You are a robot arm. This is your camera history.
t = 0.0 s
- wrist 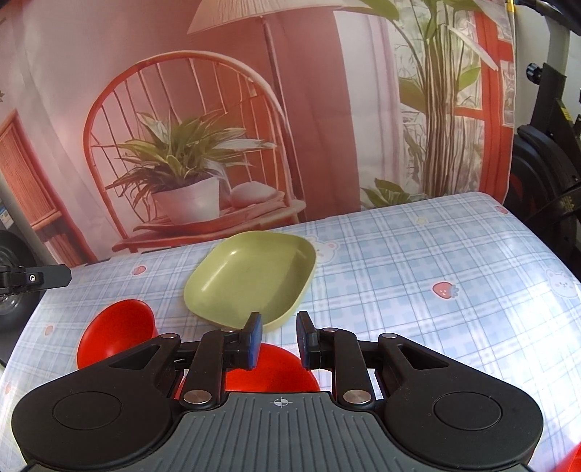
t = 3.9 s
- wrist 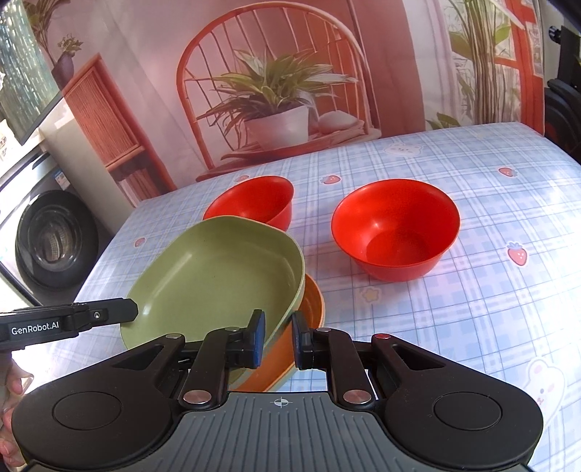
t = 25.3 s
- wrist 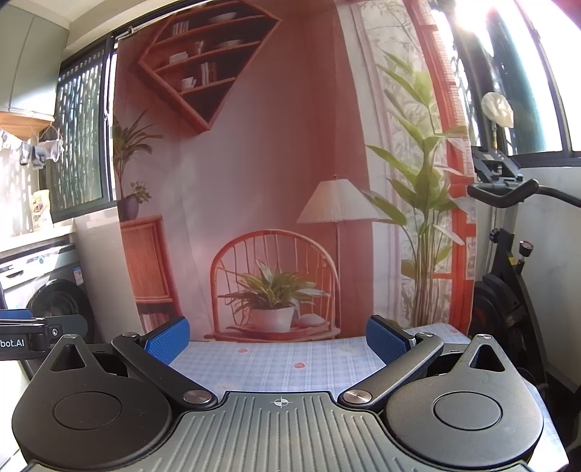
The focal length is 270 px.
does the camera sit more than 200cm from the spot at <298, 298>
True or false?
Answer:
False.
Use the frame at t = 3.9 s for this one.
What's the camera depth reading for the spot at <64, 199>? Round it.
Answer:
Its depth is about 103cm.
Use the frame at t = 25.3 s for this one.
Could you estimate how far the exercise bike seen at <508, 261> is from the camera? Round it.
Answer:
It's 67cm away.
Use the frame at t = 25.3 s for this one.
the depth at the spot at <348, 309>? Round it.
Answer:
I'd estimate 85cm.
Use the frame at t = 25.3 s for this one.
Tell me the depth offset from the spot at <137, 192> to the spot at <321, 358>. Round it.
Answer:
About -17cm.
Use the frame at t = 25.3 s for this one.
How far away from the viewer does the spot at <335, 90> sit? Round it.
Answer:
The camera is 69cm from the spot at <335, 90>.
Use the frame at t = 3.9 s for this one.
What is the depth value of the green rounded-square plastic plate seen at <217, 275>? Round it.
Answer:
Approximately 21cm.
